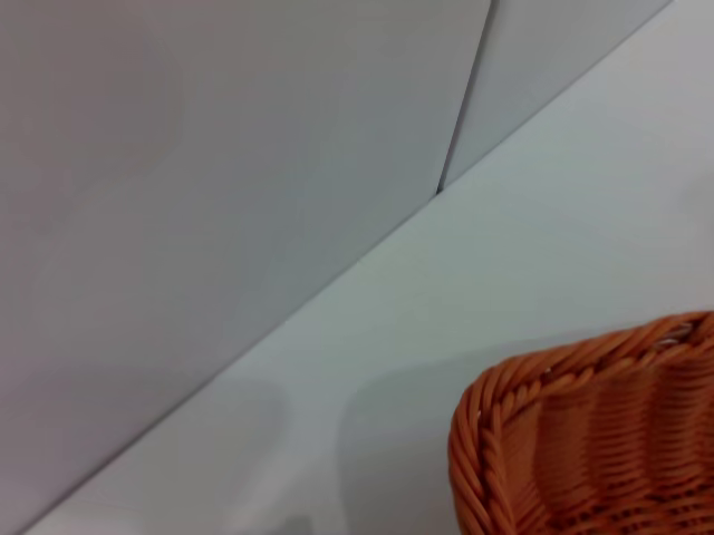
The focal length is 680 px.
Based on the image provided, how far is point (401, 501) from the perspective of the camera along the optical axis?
289 mm

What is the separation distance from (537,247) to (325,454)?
0.528 feet

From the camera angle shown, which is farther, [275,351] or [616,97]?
[616,97]

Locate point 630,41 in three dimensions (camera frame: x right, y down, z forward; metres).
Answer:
(0.192, -0.157, 0.469)

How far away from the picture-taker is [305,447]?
0.973 ft

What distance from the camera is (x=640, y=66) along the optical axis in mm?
457

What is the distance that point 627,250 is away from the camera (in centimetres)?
37.1

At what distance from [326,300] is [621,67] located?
0.27 meters

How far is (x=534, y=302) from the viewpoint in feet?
1.14

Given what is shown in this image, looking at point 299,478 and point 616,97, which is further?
point 616,97

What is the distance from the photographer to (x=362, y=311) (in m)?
0.33

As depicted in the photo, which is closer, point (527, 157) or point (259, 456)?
point (259, 456)

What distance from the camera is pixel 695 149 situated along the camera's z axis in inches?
16.69

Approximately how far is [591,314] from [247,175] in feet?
0.70

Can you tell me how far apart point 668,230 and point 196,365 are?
26.8 centimetres

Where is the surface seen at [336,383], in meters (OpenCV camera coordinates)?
(-0.006, 0.052, 0.312)

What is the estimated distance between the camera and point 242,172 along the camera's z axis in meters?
0.21
